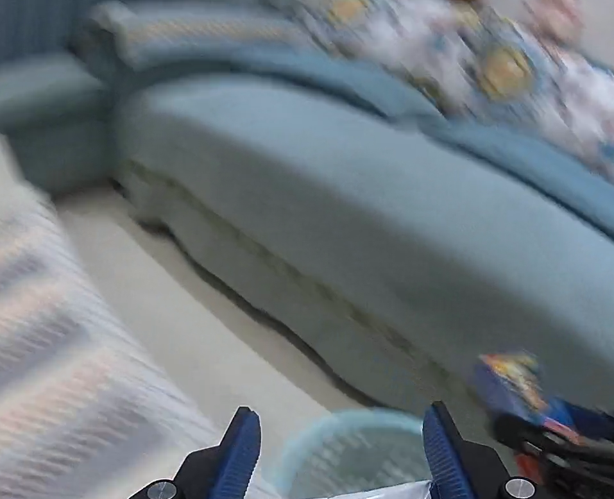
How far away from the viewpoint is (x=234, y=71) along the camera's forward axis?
1.190 metres

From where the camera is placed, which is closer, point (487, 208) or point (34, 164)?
point (487, 208)

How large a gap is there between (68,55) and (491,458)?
6.878ft

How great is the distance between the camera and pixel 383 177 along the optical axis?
673 millimetres

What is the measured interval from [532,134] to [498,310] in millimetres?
617

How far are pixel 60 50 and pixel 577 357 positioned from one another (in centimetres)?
243.1

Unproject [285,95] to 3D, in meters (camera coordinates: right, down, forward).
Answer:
(-0.064, -0.415, 1.002)

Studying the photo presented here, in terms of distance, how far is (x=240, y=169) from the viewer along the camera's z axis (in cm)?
77.9

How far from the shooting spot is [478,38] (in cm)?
96.2

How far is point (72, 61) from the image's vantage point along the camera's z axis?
4.435ft

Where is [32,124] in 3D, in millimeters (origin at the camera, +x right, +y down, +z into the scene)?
(-835, -420, 949)

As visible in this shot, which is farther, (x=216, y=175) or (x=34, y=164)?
(x=34, y=164)

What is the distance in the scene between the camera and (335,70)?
3.431 ft

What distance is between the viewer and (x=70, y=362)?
0.271 meters

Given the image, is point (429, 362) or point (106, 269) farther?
point (106, 269)

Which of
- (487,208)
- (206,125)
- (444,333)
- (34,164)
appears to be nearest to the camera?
(444,333)

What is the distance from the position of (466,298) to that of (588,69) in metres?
0.813

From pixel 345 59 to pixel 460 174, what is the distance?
651 millimetres

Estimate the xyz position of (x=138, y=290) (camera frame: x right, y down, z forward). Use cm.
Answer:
(-42.9, 9.1, 93.6)

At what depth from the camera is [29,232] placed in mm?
404

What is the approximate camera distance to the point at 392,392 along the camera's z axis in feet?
2.286

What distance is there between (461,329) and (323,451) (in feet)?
0.928

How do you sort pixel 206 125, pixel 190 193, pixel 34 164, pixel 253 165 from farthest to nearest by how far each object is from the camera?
1. pixel 34 164
2. pixel 190 193
3. pixel 206 125
4. pixel 253 165
